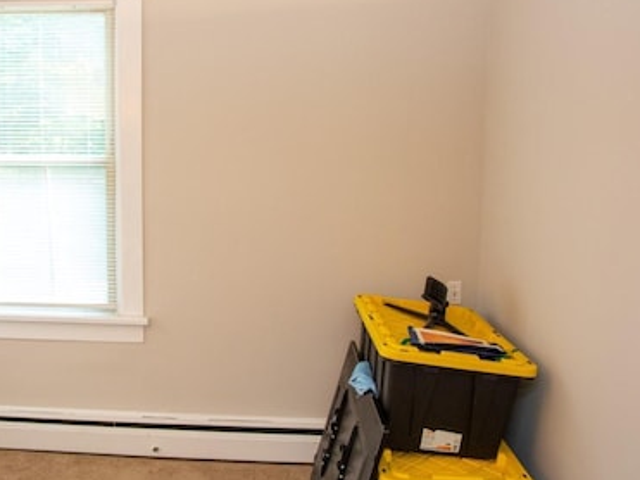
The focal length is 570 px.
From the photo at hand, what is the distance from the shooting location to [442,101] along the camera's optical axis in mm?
2762

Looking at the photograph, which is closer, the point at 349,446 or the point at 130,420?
the point at 349,446

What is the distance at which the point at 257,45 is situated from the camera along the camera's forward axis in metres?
2.65

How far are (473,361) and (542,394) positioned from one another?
36 cm

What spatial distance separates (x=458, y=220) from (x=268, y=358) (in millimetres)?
1133

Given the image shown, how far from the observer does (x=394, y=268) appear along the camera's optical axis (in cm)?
283

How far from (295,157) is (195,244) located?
64 cm

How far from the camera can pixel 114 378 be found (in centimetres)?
280

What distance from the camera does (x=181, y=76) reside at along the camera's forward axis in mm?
2644

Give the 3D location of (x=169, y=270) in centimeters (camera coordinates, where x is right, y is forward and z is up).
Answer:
(-75, 276, -15)

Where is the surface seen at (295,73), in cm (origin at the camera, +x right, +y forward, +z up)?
(-12, 269, 78)

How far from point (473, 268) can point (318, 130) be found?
994 millimetres

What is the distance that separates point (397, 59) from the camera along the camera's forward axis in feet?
8.93

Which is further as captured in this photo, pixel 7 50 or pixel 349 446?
pixel 7 50

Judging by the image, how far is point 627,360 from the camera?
170 centimetres

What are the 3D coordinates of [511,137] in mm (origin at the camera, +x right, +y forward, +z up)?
(775, 2490, 425)

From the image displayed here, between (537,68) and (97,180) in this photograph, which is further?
(97,180)

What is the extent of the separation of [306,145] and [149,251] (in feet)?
3.02

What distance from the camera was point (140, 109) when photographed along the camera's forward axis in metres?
2.63

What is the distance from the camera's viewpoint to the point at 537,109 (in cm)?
226

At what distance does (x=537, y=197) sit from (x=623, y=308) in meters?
0.64
